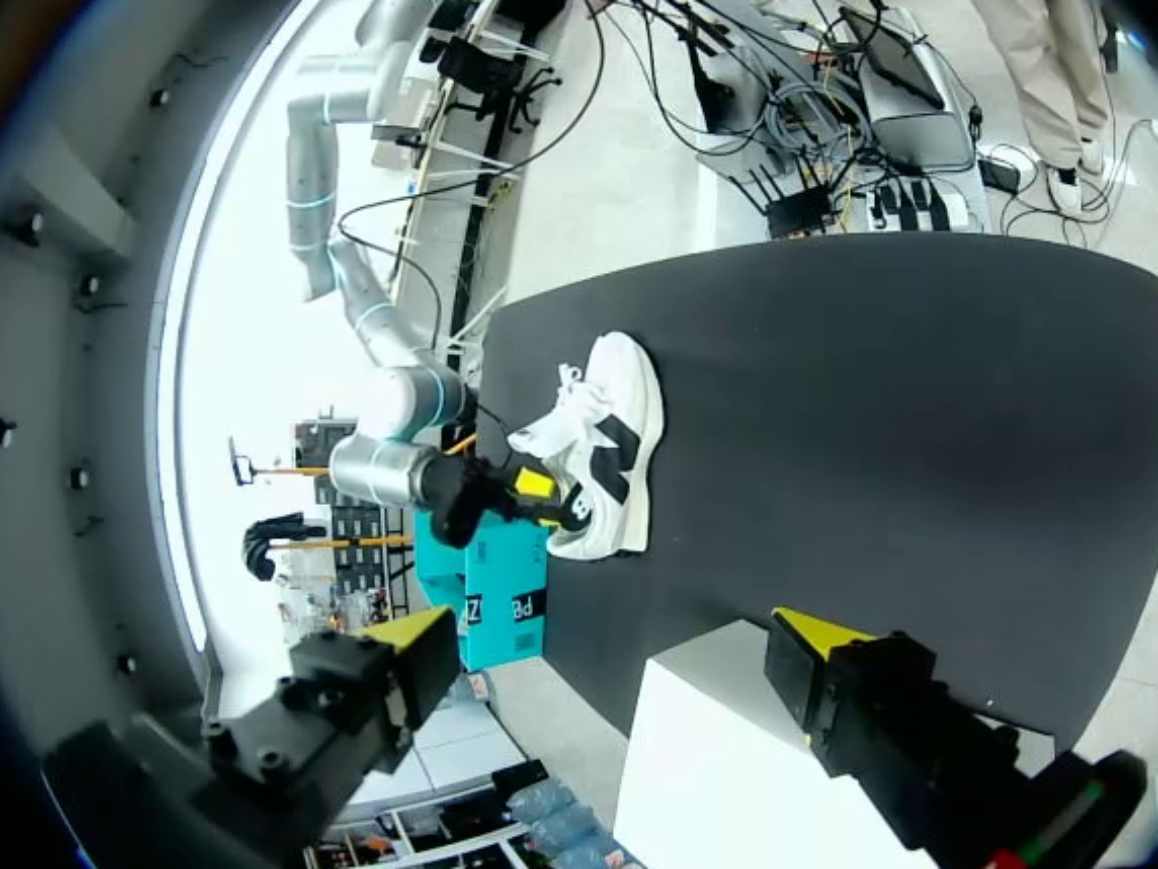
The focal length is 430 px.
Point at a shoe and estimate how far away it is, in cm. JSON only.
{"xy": [604, 426], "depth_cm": 49.9}
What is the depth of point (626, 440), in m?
0.501
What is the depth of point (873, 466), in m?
0.318
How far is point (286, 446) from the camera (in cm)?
257.4
